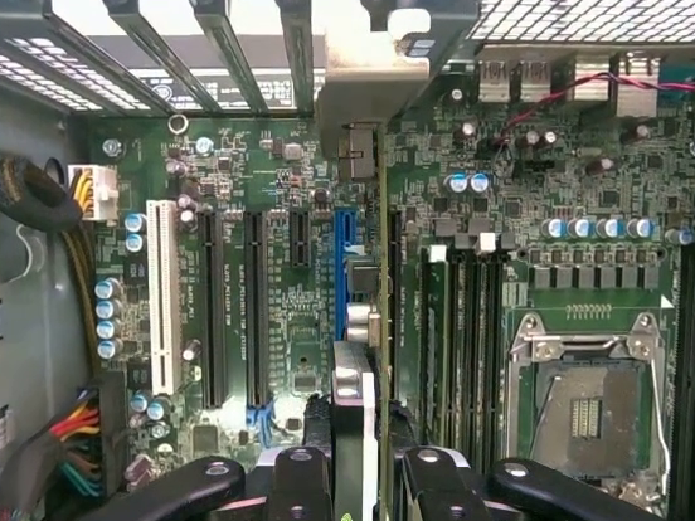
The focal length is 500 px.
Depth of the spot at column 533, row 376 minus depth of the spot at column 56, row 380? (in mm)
~36 millimetres
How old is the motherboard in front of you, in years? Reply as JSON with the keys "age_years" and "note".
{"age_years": null, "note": "I can't tell the motherboard's age from this photo."}
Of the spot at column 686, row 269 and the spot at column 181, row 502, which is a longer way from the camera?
The spot at column 686, row 269
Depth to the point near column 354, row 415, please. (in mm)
~130 millimetres
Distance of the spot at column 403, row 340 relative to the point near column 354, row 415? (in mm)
~106 millimetres
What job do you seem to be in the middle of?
Installing or removing an expansion card.
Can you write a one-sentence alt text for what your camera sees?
A robot gripper holds an upright circuit card over a green motherboard inside a computer case.
